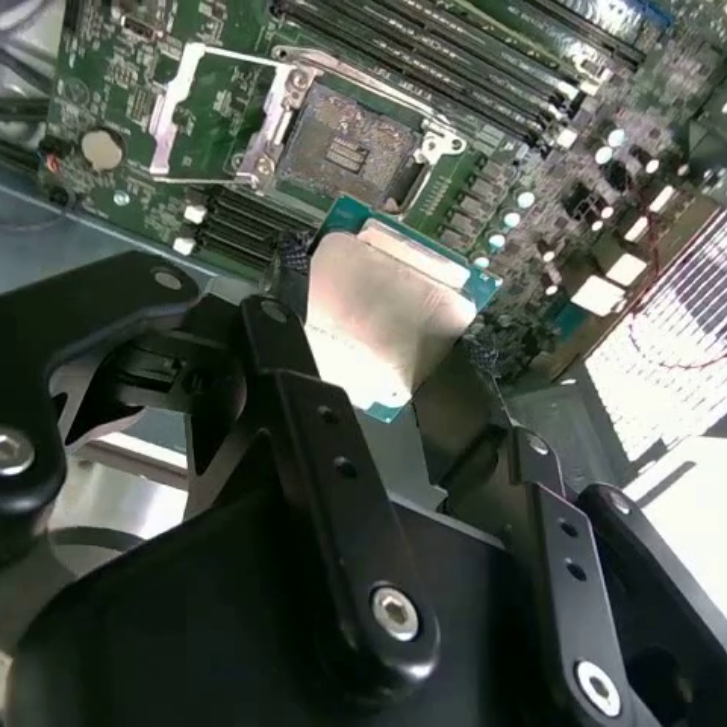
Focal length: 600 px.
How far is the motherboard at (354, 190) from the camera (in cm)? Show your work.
Physical size: about 32.0 cm
Edge pixels: (73, 190), (697, 190)
Size in the image = 697 - 73 = 624 px
Distance from the camera = focal length * physical size / size in the image = 600 * 32.0 / 624 = 30.8 cm
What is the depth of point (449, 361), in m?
0.15
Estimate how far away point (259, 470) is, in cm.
8.7
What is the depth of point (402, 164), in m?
0.30
